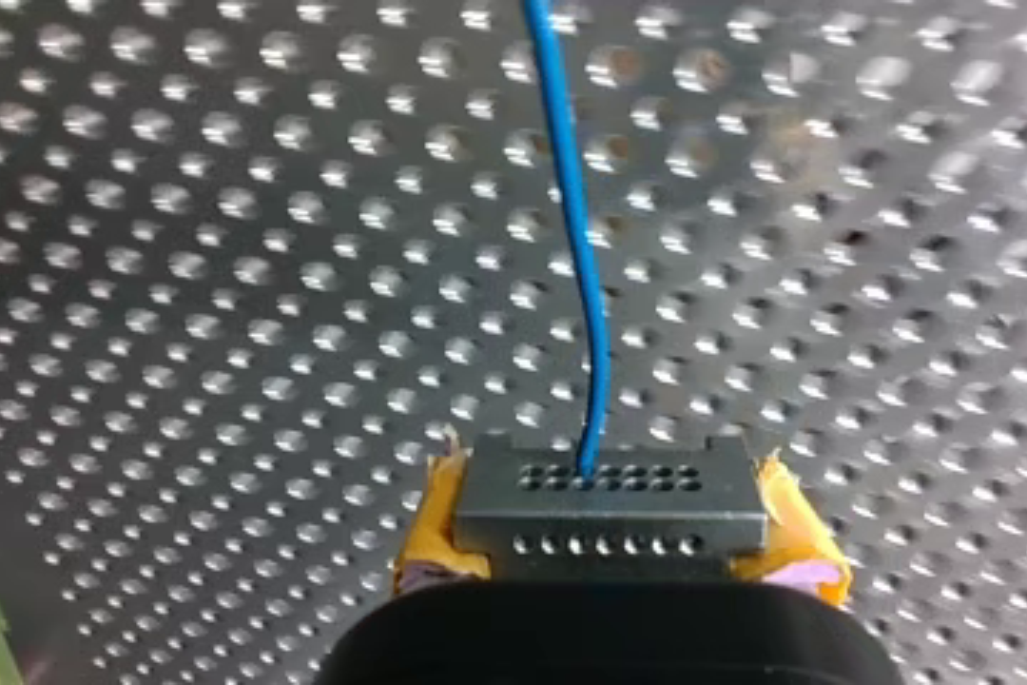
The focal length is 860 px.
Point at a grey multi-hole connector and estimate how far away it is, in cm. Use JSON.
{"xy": [654, 520], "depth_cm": 11.2}
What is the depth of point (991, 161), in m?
0.194
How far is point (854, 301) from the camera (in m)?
0.217
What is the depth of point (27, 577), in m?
0.338
